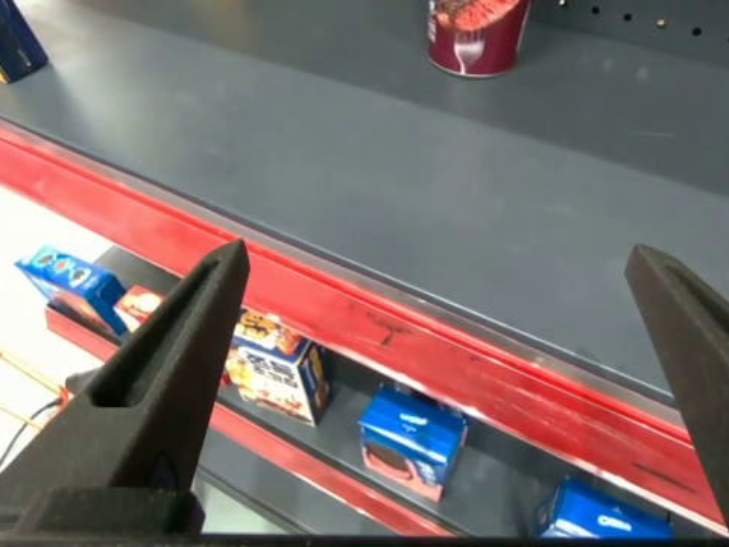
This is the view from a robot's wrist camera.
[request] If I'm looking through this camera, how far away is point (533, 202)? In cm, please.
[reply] 29.2
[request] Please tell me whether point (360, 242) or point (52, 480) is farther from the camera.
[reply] point (360, 242)
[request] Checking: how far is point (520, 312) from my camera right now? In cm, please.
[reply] 24.7
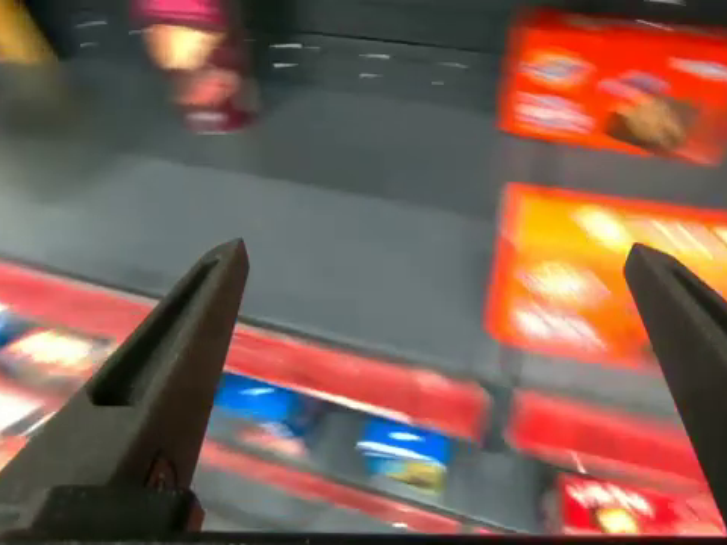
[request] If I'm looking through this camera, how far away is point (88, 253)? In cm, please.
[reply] 40.8
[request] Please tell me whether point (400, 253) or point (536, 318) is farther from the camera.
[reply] point (400, 253)
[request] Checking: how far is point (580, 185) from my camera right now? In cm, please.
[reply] 41.8
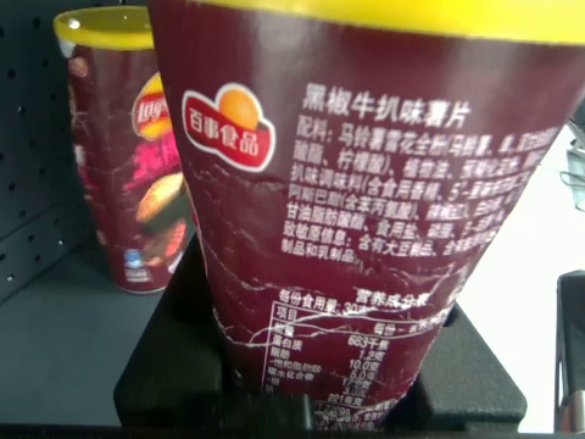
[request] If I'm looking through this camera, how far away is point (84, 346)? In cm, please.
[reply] 28.7
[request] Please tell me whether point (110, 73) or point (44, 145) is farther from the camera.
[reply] point (44, 145)
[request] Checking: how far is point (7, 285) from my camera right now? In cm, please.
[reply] 29.2
